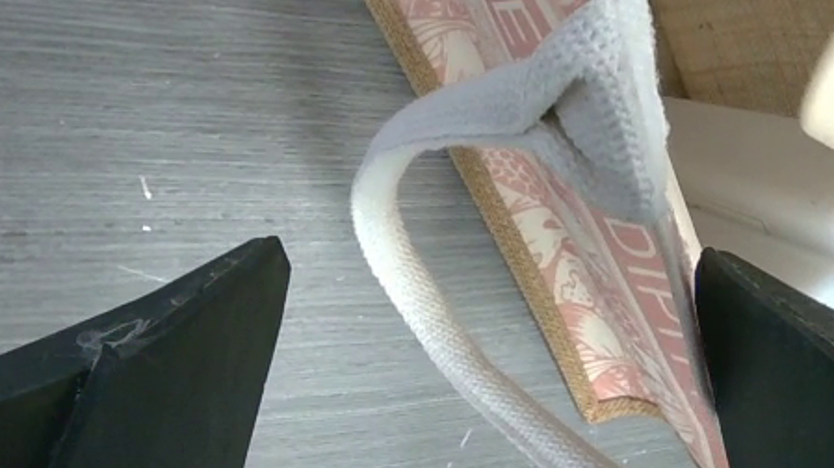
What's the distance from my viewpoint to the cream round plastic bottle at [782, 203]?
Approx. 26.5 cm

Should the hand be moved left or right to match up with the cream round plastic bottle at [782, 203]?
Right

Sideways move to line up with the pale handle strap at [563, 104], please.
1.2 cm to the right

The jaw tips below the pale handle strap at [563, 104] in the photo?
Yes

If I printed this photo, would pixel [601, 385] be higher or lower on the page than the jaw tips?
Lower

